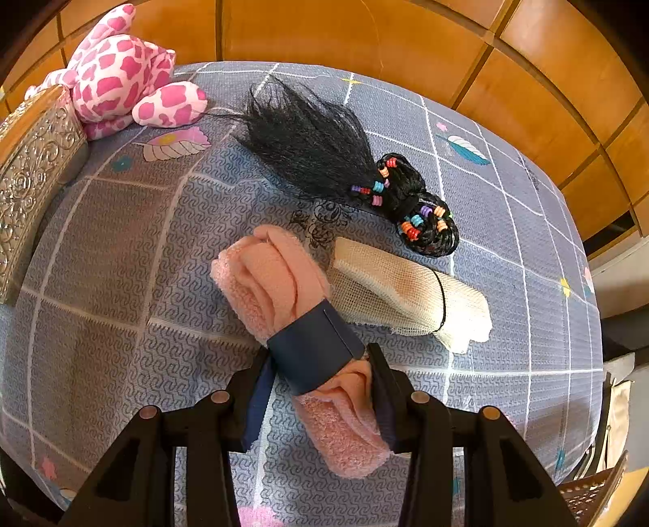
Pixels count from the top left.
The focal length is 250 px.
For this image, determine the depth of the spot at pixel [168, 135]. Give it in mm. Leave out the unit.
168
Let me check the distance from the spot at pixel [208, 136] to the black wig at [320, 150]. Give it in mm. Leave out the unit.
111
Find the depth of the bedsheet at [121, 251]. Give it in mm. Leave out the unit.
126
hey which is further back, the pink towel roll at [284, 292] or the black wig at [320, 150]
black wig
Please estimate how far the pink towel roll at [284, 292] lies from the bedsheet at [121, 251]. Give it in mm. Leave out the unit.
121
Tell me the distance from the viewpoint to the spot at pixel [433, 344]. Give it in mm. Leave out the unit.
144
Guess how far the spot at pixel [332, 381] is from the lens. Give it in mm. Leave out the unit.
93
